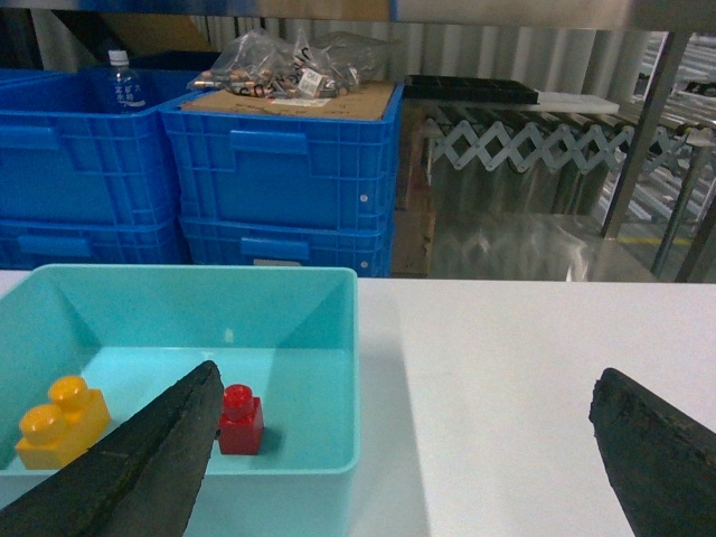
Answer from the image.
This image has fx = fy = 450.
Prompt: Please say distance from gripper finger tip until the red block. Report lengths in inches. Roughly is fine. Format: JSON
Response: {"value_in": 11}

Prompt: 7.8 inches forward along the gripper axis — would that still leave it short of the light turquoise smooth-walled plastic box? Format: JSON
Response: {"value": true}

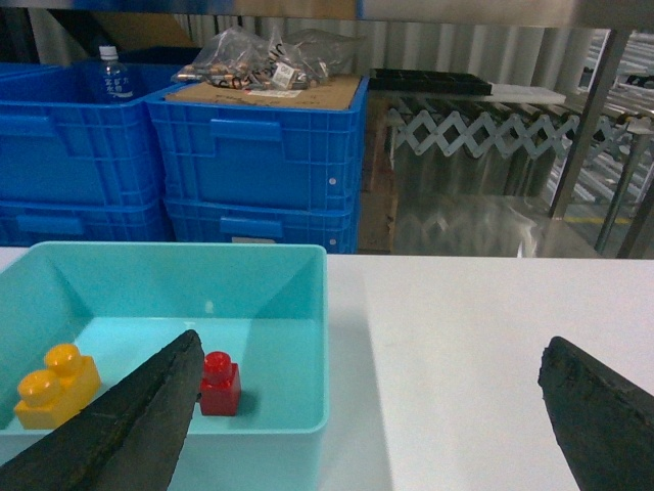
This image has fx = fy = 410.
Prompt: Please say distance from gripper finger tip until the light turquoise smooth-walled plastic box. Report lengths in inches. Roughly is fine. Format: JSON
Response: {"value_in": 18}

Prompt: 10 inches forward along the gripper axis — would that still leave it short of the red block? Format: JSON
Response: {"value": false}

